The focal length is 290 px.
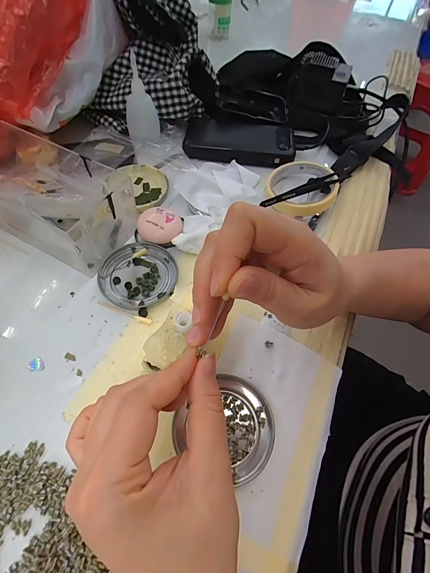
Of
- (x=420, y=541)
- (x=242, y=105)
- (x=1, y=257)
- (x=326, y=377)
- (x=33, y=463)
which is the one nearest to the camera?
(x=420, y=541)

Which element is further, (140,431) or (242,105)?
(242,105)

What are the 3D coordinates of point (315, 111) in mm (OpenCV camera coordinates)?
(164, -287, 475)

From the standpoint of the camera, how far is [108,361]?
0.856 ft

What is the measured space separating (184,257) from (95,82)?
10.57 inches

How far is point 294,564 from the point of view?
199 millimetres

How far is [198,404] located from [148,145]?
0.383 meters

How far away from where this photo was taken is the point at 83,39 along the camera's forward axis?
0.349 m

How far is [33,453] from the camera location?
22.0 centimetres

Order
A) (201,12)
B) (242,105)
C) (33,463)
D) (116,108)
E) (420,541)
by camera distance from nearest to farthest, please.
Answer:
1. (420,541)
2. (33,463)
3. (116,108)
4. (242,105)
5. (201,12)

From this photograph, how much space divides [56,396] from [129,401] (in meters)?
0.146

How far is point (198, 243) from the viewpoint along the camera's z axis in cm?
31.6

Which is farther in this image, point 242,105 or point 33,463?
point 242,105

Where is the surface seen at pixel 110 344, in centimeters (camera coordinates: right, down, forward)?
(-9.6, 5.4, 26.9)

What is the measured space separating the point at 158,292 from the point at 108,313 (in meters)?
0.052

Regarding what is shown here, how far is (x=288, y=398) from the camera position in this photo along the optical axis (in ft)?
0.827

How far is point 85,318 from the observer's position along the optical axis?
281 mm

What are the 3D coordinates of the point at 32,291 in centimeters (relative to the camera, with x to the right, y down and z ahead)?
(-18.5, 0.5, 29.4)

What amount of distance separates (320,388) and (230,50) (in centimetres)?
73.9

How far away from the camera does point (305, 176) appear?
40.3 centimetres

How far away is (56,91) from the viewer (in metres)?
0.360

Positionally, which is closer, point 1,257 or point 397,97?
point 1,257

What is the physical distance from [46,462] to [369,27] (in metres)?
1.162
